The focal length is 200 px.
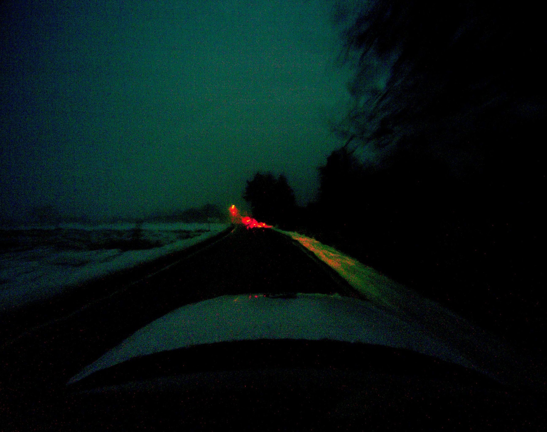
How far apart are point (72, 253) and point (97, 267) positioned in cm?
368

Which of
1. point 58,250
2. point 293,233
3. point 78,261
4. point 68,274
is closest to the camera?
point 68,274

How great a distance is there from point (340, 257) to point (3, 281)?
882 centimetres

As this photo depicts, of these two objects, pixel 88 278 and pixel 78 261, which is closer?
pixel 88 278

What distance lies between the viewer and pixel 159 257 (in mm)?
7800

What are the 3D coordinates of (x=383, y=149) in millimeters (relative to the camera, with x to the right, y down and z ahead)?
(1819, -1097, 3493)

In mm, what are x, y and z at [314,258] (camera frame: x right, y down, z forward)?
(1354, 1543, 7378)

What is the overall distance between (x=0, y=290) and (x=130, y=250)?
4921 mm

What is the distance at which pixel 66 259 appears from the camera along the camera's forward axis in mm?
6952

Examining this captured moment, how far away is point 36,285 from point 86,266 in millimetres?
1889

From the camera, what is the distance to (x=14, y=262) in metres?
6.55

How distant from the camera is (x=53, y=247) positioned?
10.7m

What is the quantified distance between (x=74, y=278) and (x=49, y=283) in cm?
41

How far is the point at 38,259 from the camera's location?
721 centimetres

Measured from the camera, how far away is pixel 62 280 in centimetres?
480

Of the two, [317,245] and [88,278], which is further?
[317,245]

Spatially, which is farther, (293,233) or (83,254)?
(293,233)

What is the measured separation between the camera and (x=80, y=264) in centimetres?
654

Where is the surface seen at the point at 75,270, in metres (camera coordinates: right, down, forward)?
(-5.82, 1.59, 5.88)

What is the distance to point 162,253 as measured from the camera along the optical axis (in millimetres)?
8574

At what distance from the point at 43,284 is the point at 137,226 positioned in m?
5.77

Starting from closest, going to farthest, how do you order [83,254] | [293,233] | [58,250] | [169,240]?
[83,254]
[58,250]
[169,240]
[293,233]

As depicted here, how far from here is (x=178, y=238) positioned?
14.5 metres
